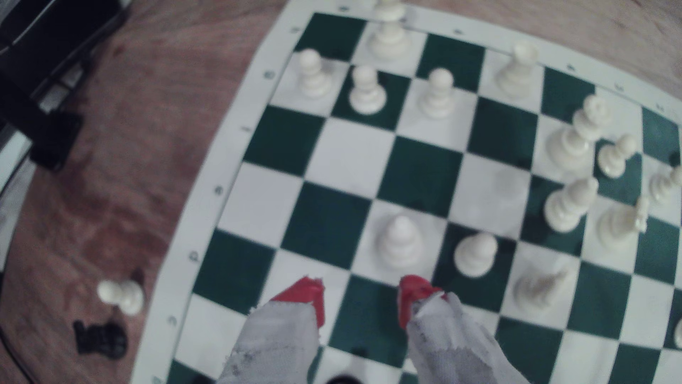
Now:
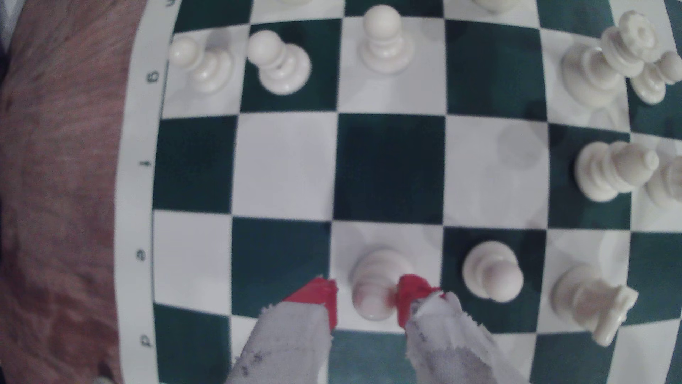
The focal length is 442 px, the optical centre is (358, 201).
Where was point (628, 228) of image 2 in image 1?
[578, 256]
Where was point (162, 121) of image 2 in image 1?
[269, 105]
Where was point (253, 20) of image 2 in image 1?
[352, 62]
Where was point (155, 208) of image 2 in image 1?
[244, 160]
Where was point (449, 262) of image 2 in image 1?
[447, 244]
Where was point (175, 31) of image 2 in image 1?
[295, 50]
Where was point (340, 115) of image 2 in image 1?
[396, 137]
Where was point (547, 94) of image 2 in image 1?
[534, 155]
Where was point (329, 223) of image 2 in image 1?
[372, 201]
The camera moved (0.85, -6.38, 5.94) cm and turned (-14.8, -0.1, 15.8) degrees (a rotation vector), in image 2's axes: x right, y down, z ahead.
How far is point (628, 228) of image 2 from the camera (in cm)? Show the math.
Same point in image 1: (578, 256)
Lens distortion: too large to triangulate
Depth by eye ~ 13.4 cm
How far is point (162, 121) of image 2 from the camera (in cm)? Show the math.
Same point in image 1: (269, 105)
Lens distortion: too large to triangulate
Depth by eye ~ 16.0 cm
